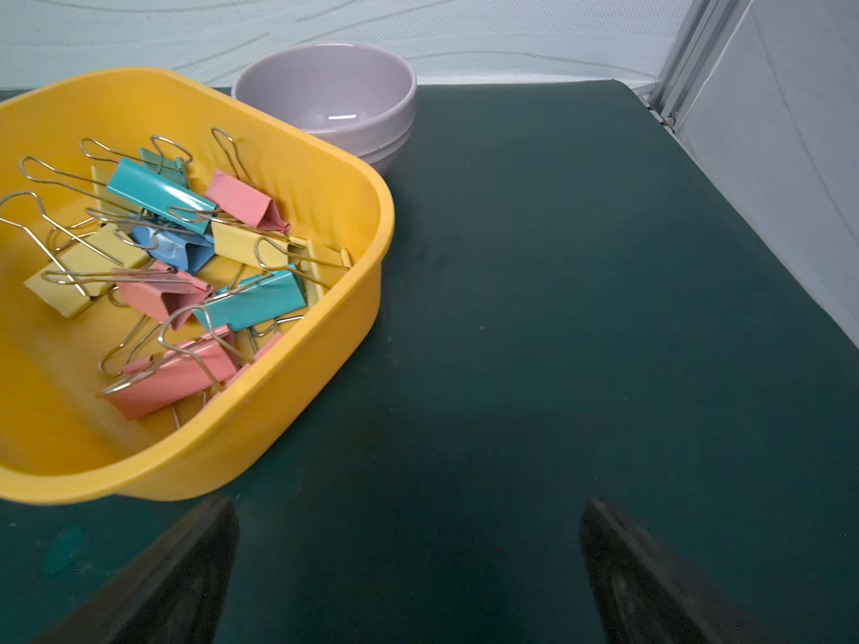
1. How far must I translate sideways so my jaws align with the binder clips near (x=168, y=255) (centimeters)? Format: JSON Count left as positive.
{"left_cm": 13.9}
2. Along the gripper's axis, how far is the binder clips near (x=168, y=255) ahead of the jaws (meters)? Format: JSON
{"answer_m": 0.144}
